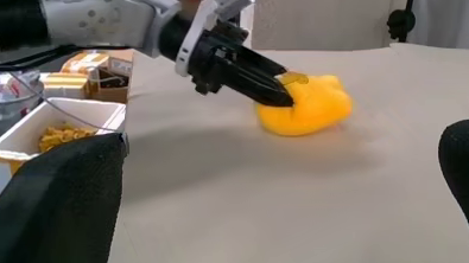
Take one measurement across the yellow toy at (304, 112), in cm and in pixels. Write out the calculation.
Real size ≈ 5.5 cm
Opposite edges: (304, 75), (304, 134)
Size in pixels = 134 - 75 = 59 px
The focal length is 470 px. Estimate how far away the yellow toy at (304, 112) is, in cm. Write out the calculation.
Distance from the camera = focal length * real size / size in pixels = 470 * 5.5 / 59 = 43.8 cm
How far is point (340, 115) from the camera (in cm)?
43.3
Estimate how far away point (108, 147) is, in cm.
8.6
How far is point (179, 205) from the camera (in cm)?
34.9
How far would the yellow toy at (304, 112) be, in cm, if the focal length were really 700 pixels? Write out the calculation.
Distance from the camera = focal length * real size / size in pixels = 700 * 5.5 / 59 = 65.3 cm
